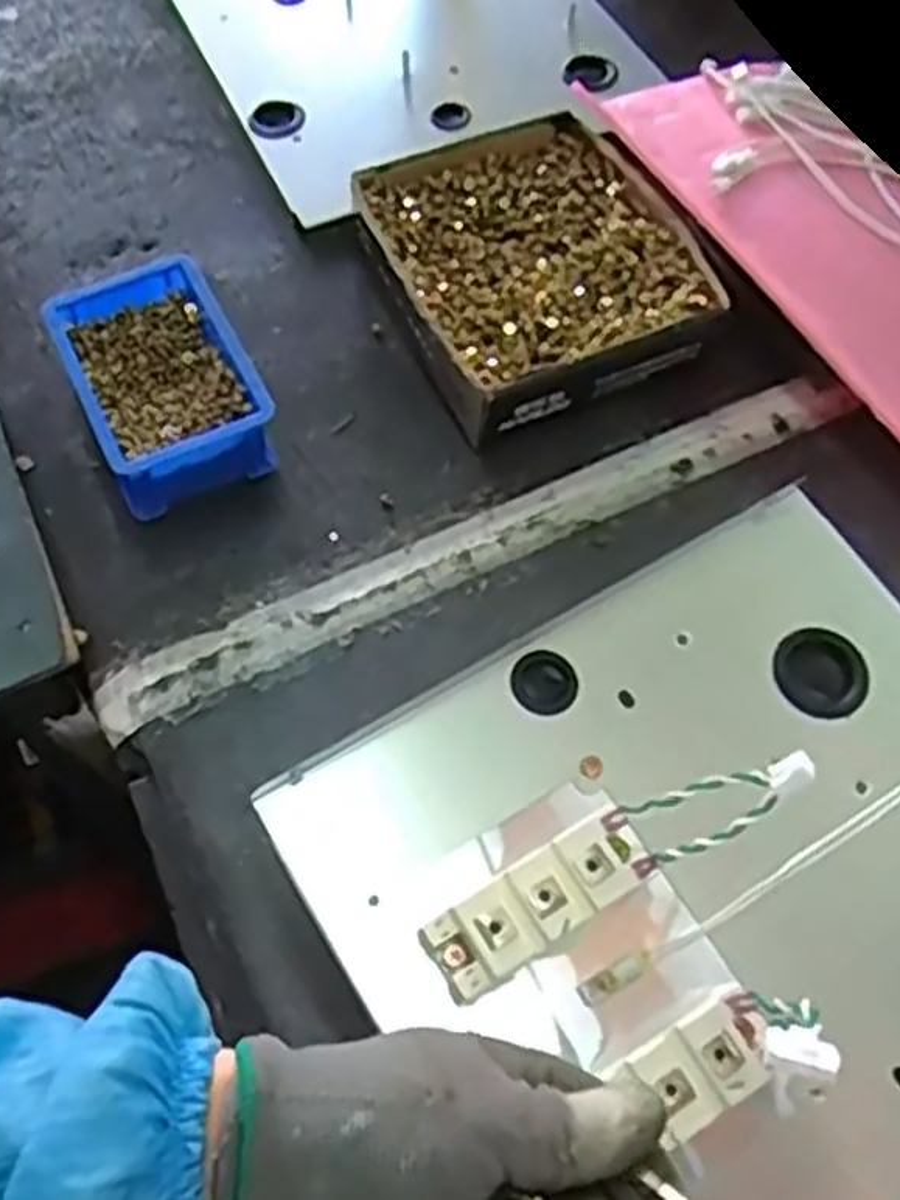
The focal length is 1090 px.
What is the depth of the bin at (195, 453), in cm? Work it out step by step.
Edge pixels: (120, 274), (214, 489)
Actual size ~ 14.2 cm
Apparent size = sqrt((214 - 120)**2 + (489 - 274)**2) = 235 px
Distance from the camera = focal length * actual size / apparent size = 1090 * 14.2 / 235 = 65.9 cm
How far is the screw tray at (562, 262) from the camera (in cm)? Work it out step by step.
Edge pixels: (407, 327), (680, 216)
Actual size ~ 18.9 cm
Apparent size = sqrt((680 - 407)**2 + (327 - 216)**2) = 295 px
Distance from the camera = focal length * actual size / apparent size = 1090 * 18.9 / 295 = 69.8 cm
